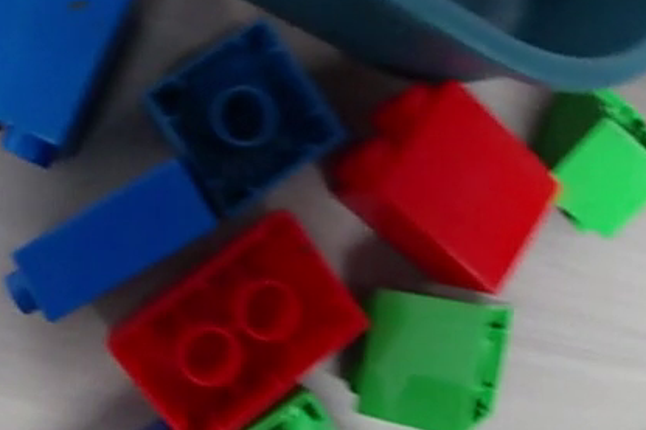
<question>For a person standing where the camera is and facing the same way, which hand, right or left, is farther from the studded red lego near (225, 340)?</question>
<answer>Right</answer>
<question>If you edit the photo so the blue lego near (24, 59) and the studded red lego near (225, 340) trade places, would the blue lego near (24, 59) then be on the left or right of the studded red lego near (225, 340)?</question>
<answer>Right</answer>
<question>Tapping the blue lego near (24, 59) on its right edge sends it which way, toward the centre or away from the centre of the image?</question>
<answer>Away from the centre</answer>
